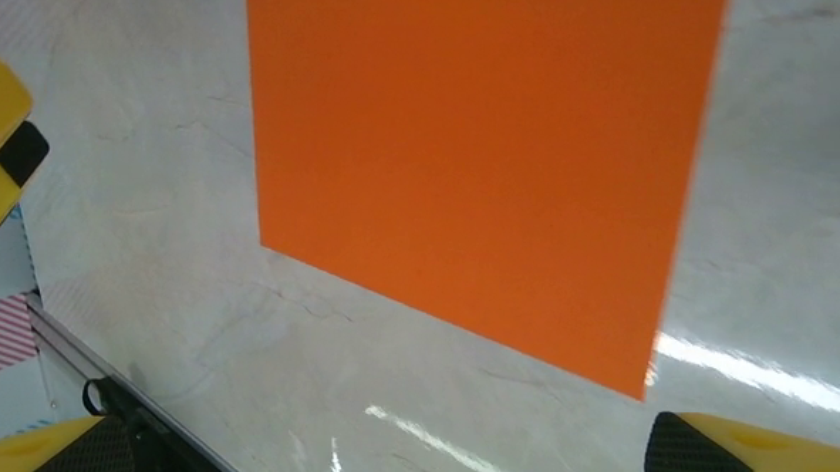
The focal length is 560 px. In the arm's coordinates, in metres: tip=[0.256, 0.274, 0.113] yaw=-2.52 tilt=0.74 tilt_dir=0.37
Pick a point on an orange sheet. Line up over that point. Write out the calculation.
Orange sheet: pixel (481, 63)
Spot straight below the gripper: (615, 272)
Gap right in the image: about -0.048 m
Gap up in the image: about 0.060 m
Image right, in the arm's axes = (cos(yaw), sin(yaw)) = (cos(-2.52), sin(-2.52)) = (-0.813, -0.582)
Image up, in the arm's axes = (-sin(yaw), cos(yaw)) = (0.582, -0.813)
Move = gap right * image right + gap up * image up = -0.048 * (-0.813, -0.582) + 0.060 * (0.582, -0.813) = (0.074, -0.021) m
Target = tip + move = (0.256, 0.274) + (0.074, -0.021) = (0.330, 0.253) m
Length of the move = sqrt(0.074^2 + (-0.021)^2) = 0.077 m
Lined up to begin with (within 0.02 m)? 0.077 >= 0.02, so no
